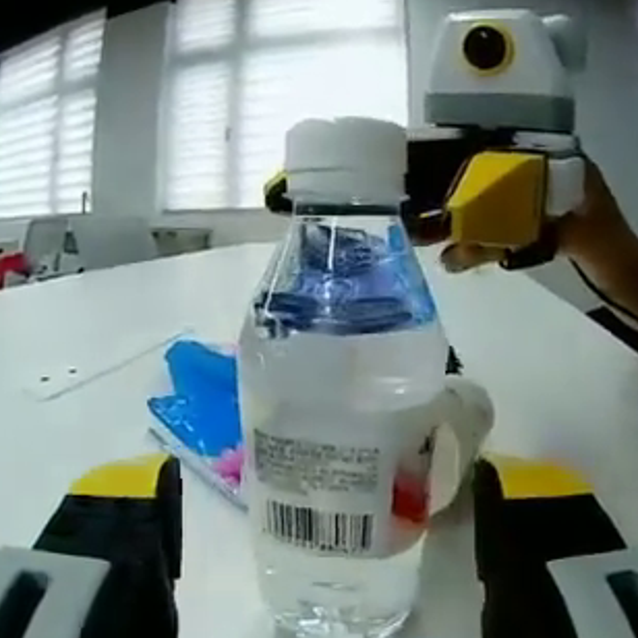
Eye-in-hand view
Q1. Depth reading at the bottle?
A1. approximately 93 mm

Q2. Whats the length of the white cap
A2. approximately 29 mm

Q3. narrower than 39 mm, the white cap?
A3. yes

